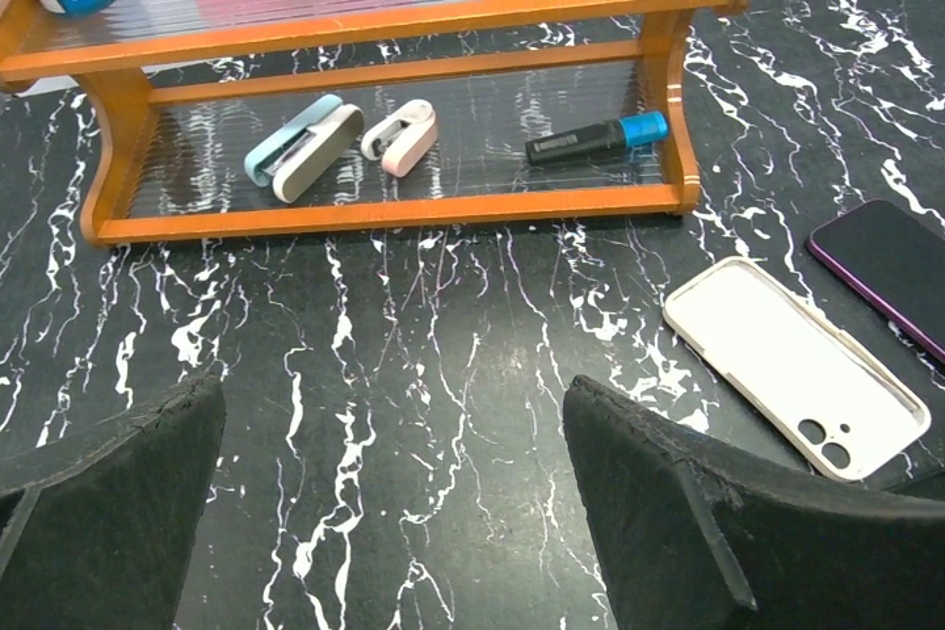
The approach depth from the fingertips to the marker at (609, 137) is about 11.9 inches.
The phone at (880, 250) is located 16.3 inches from the end effector's fingertips.
The axial distance from the jaws to the white case at (794, 364) is 5.1 inches.
Compared with the fingertips, the white case at (794, 364) sits off to the side by 10.1 inches right.
